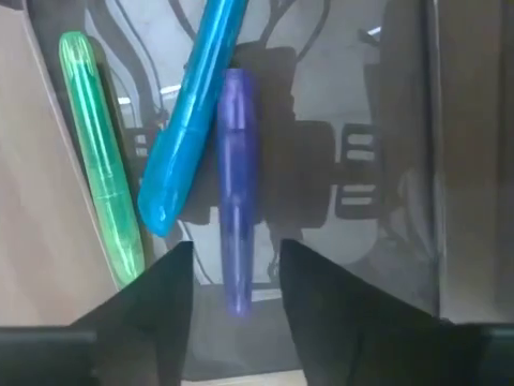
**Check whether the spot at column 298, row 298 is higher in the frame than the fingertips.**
no

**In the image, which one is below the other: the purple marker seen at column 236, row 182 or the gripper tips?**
the gripper tips

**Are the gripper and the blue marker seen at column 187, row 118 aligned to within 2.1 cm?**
no

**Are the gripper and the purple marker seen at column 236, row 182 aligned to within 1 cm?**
no

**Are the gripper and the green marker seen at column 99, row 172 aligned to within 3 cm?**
no

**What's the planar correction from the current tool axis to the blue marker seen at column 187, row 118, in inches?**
left by 0.6 in, up by 1.6 in

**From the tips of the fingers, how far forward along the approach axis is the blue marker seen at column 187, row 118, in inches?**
0.4 in

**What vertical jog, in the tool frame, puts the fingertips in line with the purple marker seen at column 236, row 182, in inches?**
up by 0.8 in

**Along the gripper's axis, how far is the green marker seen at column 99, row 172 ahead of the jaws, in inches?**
0.5 in

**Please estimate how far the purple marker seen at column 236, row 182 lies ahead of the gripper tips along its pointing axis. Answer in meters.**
0.006 m

